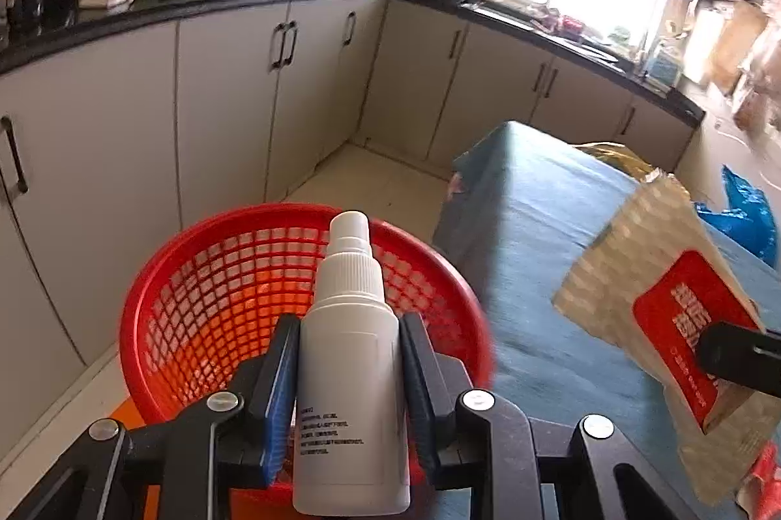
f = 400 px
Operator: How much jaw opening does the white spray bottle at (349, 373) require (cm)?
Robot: About 2.7 cm.
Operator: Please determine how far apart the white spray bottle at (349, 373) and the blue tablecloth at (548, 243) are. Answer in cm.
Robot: About 29.1 cm.
